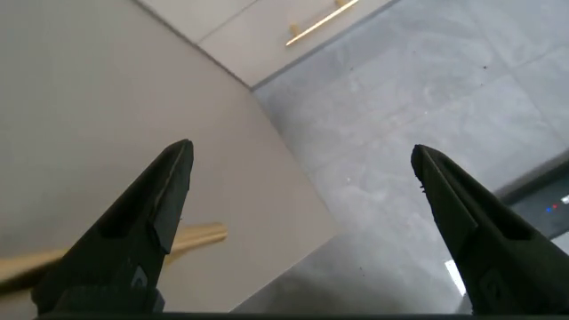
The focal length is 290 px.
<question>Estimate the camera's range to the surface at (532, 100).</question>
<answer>Estimated at 0.584 m.</answer>
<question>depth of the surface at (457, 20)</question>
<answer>Around 0.641 m.</answer>
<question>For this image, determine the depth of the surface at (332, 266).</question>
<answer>0.673 m.</answer>
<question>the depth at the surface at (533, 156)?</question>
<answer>It's roughly 0.576 m from the lens.</answer>
